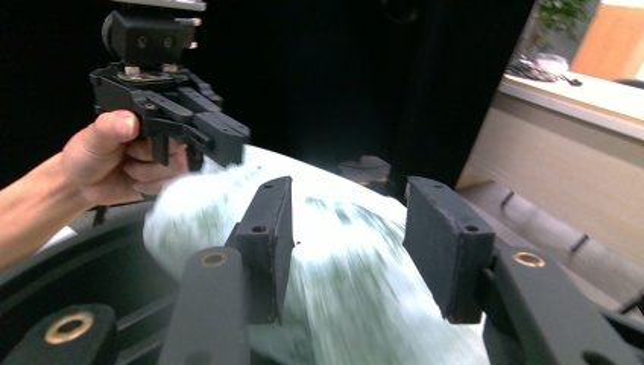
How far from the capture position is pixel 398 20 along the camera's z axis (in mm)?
1533

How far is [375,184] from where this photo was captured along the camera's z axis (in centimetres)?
198.8

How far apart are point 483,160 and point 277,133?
1099 mm

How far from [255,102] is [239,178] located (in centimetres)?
129.9

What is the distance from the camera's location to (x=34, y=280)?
0.182 meters

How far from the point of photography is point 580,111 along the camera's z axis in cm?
129.8

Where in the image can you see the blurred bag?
[357,289]

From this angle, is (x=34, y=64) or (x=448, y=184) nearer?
(x=34, y=64)

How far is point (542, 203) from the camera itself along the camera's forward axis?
151.3 cm

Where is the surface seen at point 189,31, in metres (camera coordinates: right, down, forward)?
(-0.099, -0.113, 0.247)

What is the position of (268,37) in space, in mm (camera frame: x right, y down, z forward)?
(-208, -563, 1288)

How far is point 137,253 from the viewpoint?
0.224 meters

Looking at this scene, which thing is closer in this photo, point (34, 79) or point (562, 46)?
point (34, 79)

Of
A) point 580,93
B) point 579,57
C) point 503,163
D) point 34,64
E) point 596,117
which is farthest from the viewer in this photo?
point 579,57

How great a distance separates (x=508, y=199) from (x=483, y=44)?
42.80 inches

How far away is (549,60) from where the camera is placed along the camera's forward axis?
1.600 m

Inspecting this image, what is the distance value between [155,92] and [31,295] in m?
0.145

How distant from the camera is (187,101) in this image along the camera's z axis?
0.239 m
